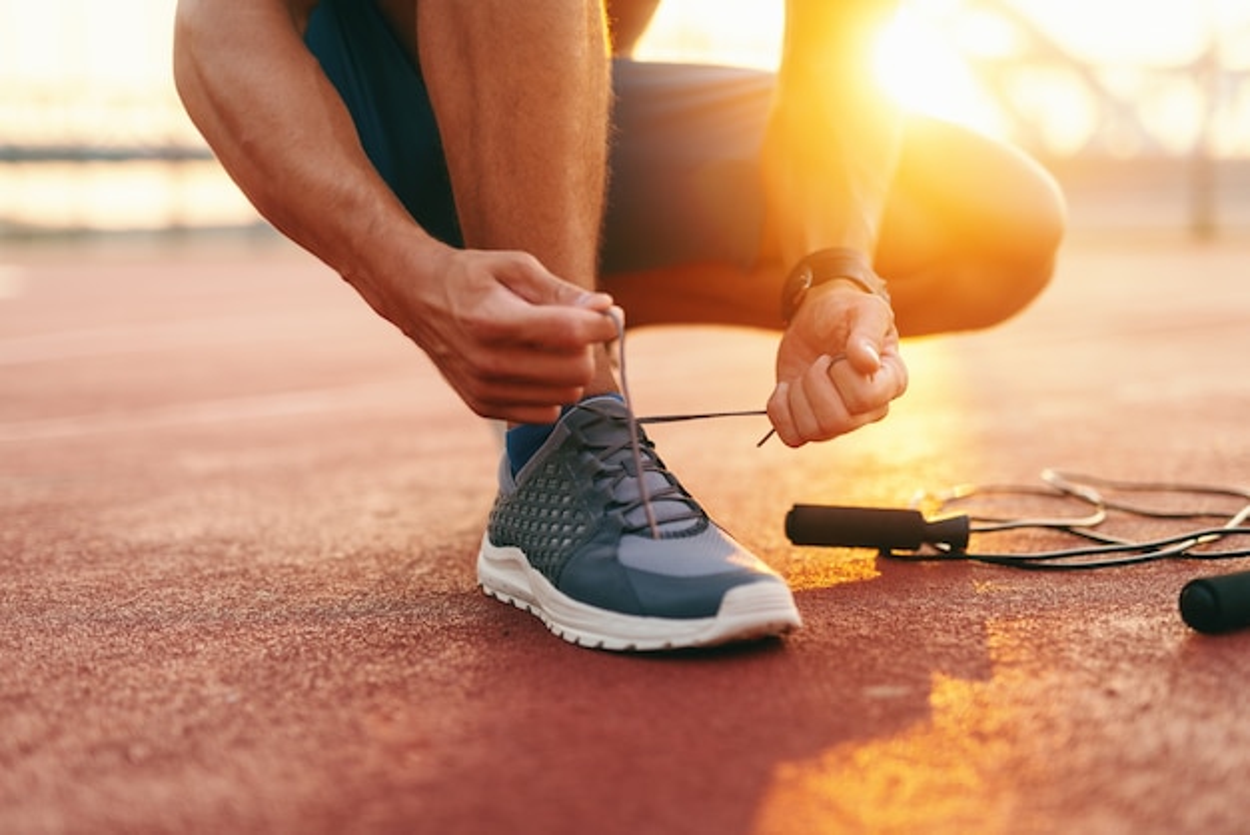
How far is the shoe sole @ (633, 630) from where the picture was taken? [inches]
63 in
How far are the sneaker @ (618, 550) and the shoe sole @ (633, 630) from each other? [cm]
7 cm
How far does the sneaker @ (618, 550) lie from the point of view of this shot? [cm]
164 cm
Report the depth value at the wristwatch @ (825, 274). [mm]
1868 mm
